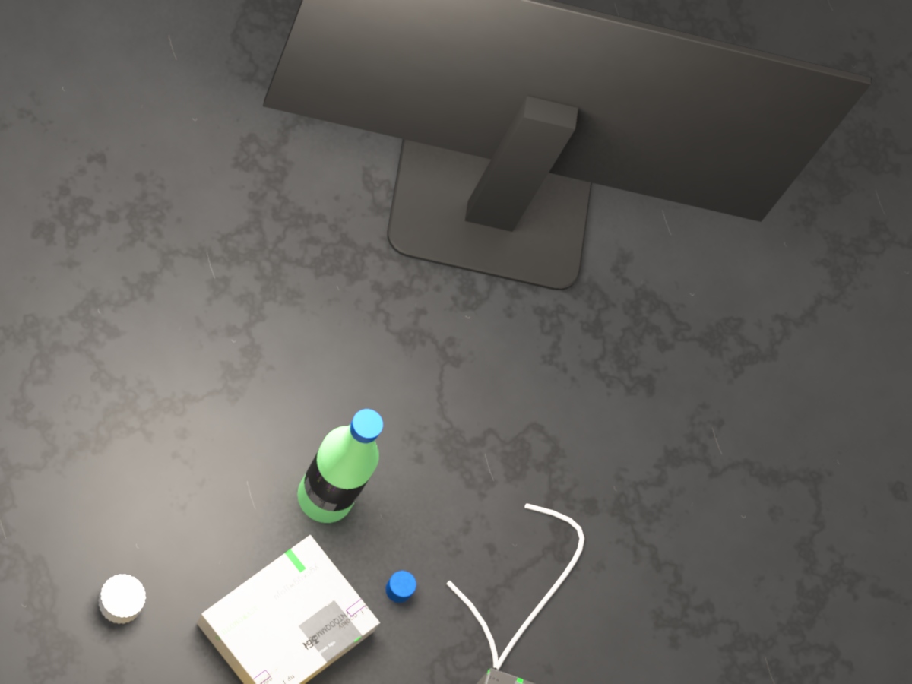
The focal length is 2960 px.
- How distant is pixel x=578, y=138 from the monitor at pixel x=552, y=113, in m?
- 0.08 m
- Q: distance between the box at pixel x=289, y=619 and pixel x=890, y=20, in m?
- 1.07 m
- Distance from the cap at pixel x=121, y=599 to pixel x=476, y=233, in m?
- 0.59 m
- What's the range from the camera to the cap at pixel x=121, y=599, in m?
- 3.03 m
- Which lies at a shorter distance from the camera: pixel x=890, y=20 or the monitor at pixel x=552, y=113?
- the monitor at pixel x=552, y=113
